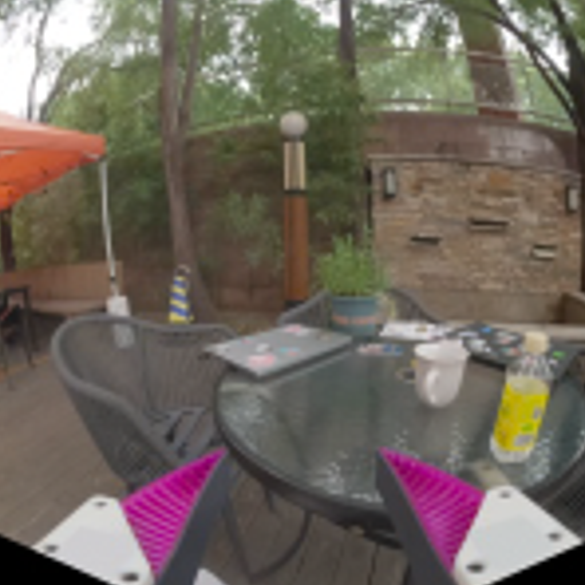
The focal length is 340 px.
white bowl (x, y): Can't see any white bowl.
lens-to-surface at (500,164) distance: 2.9 meters.
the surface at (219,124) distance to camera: 3.4 meters.
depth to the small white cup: 0.5 meters.
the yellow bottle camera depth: 0.4 meters.
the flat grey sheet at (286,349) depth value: 0.8 meters.
